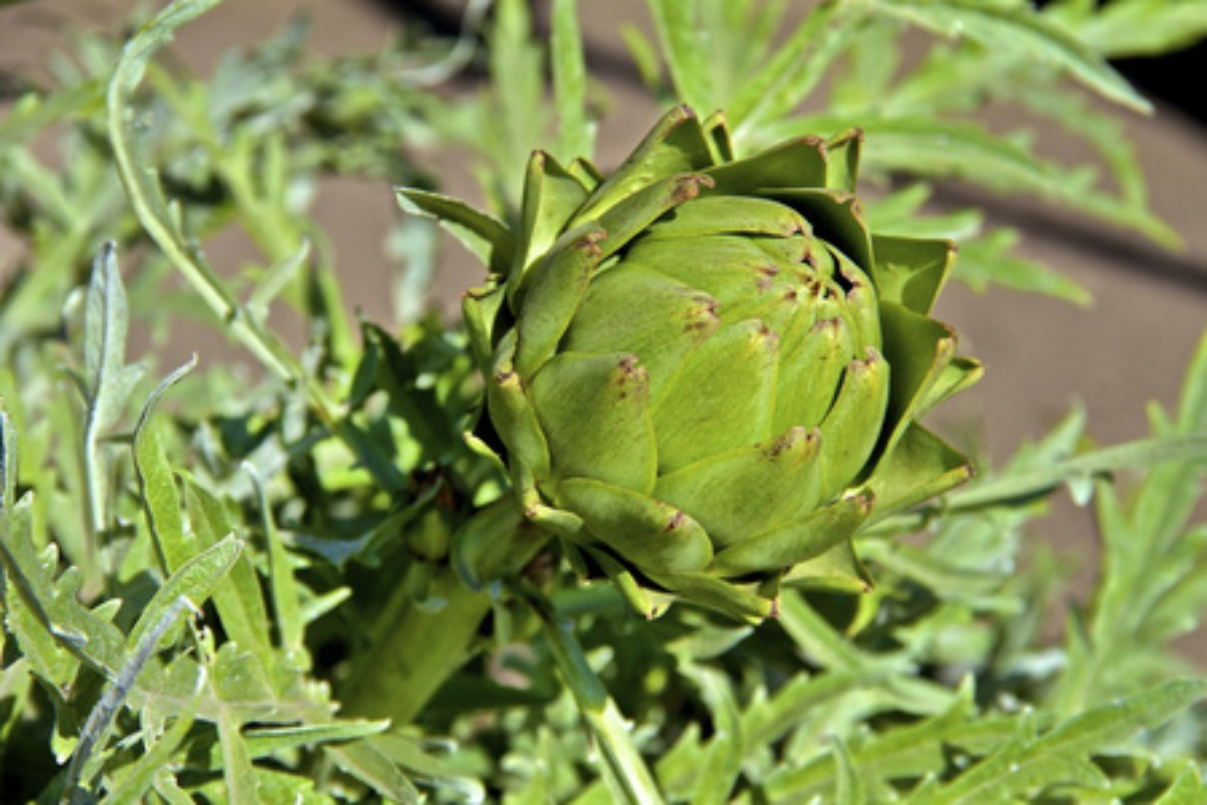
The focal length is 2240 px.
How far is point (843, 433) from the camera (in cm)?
41.2
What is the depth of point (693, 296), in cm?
40.9
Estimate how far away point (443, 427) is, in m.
0.499
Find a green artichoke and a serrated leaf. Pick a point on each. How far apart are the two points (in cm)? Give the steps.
Green artichoke: at (709, 366), depth ≈ 40.8 cm
Serrated leaf: at (999, 167), depth ≈ 54.9 cm
Offset across the image ≈ 9.3 cm
Depth offset = 54.9 - 40.8 = 14.1 cm
Straight-line distance = sqrt(offset across the image^2 + depth offset^2) = sqrt(9.3^2 + 14.1^2) = 16.9 cm
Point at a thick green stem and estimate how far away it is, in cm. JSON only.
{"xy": [438, 618], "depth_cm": 47.8}
